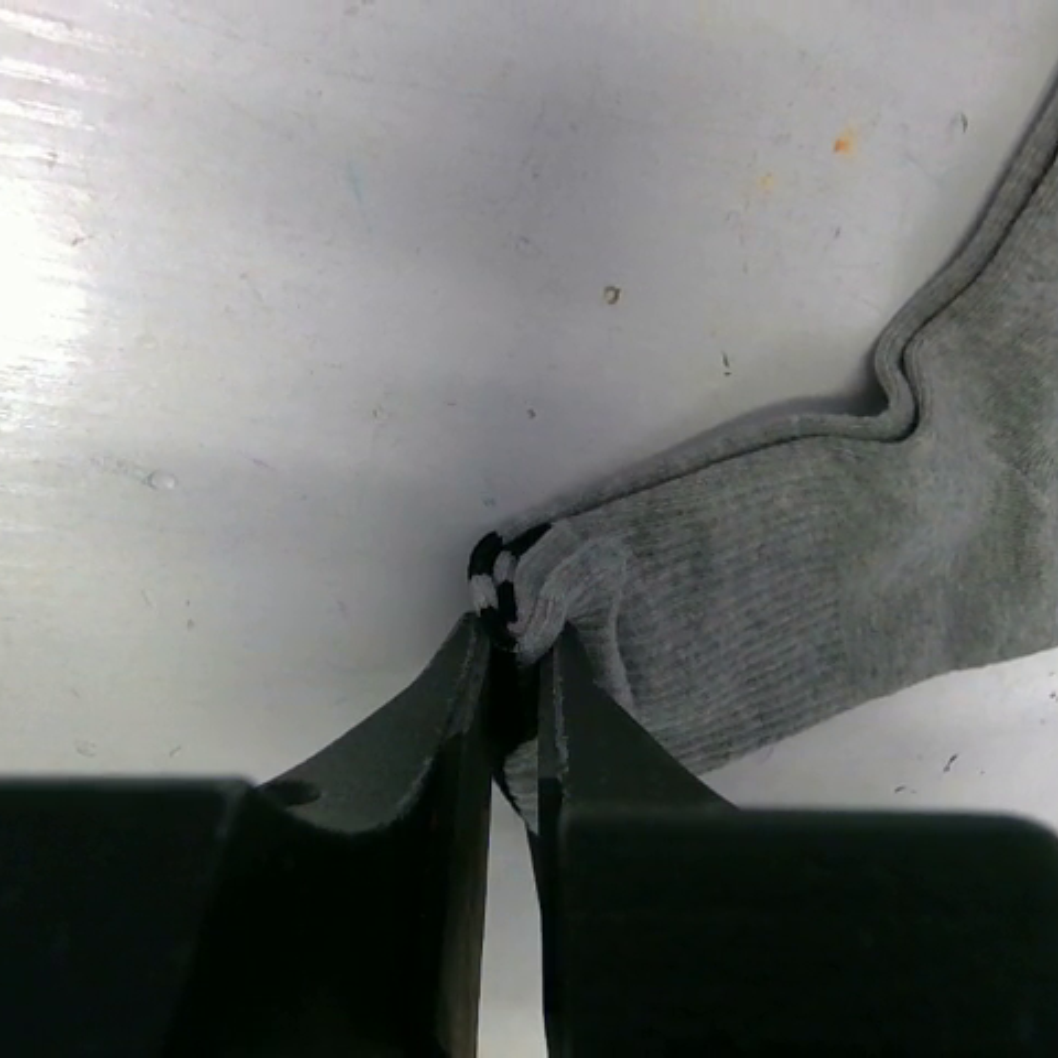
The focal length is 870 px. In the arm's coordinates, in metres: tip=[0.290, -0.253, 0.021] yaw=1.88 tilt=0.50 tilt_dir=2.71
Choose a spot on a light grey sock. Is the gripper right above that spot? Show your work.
Light grey sock: at (790, 571)
Going straight down, the gripper lands at: (503, 597)
Gap right in the image ≈ 0.058 m
Gap up in the image ≈ -0.003 m
Image right, in the arm's axes = (cos(yaw), sin(yaw)) = (cos(1.88), sin(1.88)) = (-0.304, 0.953)
Image up, in the arm's axes = (-sin(yaw), cos(yaw)) = (-0.953, -0.304)
Move = gap right × image right + gap up × image up = 0.058 × (-0.304, 0.953) + (-0.003) × (-0.953, -0.304) = (-0.015, 0.056) m
New position = tip + move = (0.290, -0.253) + (-0.015, 0.056) = (0.275, -0.197) m
Length of the move = √((-0.015)² + 0.056²) = 0.058 m
Lined up (within 0.02 m)? 0.058 ≥ 0.02, so no
